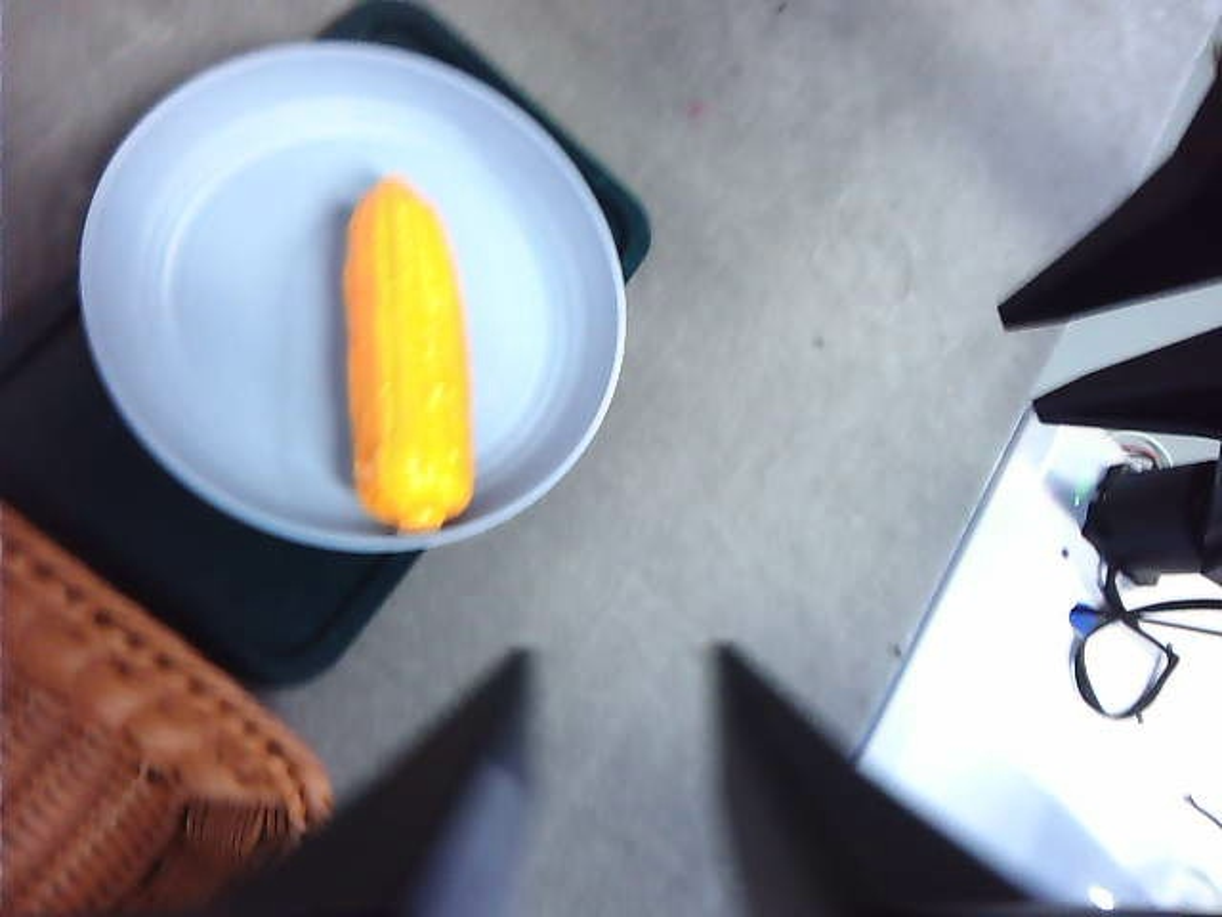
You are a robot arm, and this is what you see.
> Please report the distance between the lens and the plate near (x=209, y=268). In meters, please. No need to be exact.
About 0.34 m.
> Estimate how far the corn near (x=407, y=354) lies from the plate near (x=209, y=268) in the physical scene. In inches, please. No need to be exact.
About 4 in, straight-line.
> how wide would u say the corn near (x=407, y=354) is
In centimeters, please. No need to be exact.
Maybe 5 cm.
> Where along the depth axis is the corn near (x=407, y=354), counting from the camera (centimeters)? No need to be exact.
33 cm.
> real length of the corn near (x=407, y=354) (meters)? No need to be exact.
Probably 0.15 m.
